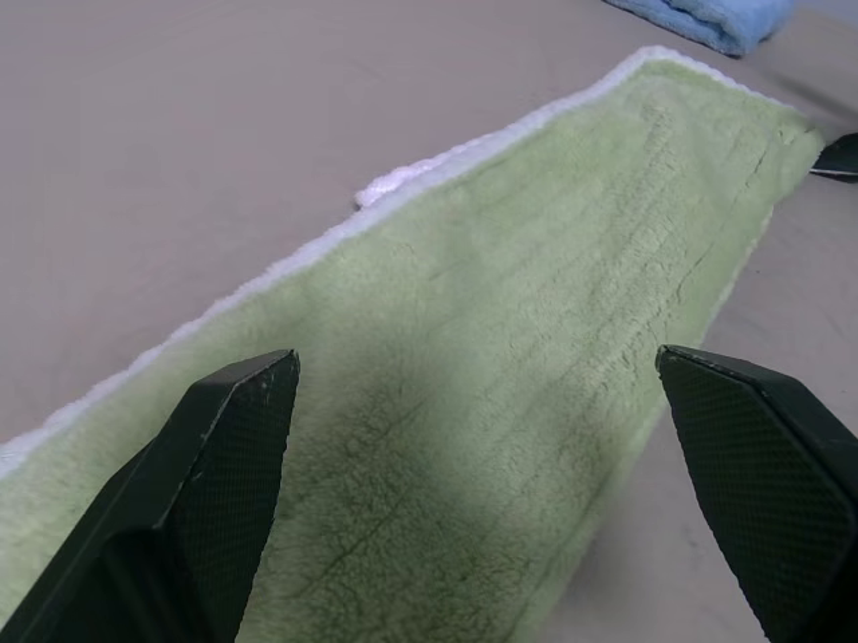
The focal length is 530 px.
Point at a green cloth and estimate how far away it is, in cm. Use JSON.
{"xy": [510, 374], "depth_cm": 13.3}
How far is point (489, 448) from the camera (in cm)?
12.1
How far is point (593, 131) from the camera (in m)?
0.205
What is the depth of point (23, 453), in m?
0.097
